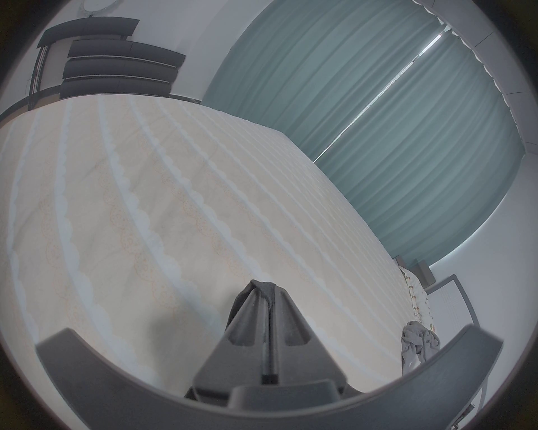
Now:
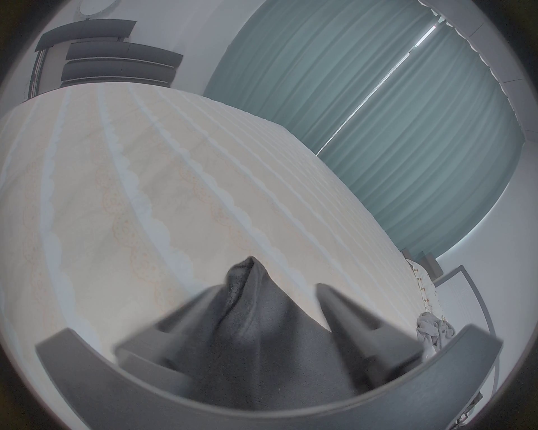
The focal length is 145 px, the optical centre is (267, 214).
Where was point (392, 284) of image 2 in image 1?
[379, 296]
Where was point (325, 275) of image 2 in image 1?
[309, 293]
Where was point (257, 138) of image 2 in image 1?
[255, 153]
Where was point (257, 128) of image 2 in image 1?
[256, 140]
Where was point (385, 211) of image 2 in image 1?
[381, 219]
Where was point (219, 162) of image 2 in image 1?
[218, 190]
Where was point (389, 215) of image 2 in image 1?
[385, 222]
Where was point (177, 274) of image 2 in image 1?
[188, 300]
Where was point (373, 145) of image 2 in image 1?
[372, 154]
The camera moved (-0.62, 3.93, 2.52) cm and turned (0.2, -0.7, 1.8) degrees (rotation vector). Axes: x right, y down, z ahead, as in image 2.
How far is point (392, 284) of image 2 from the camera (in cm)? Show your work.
Match in image 1: (379, 296)
Lens distortion: too large to triangulate
Depth by eye: about 31.7 cm
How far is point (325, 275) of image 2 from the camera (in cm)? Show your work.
Match in image 1: (309, 293)
Lens distortion: too large to triangulate
Depth by eye: about 16.9 cm
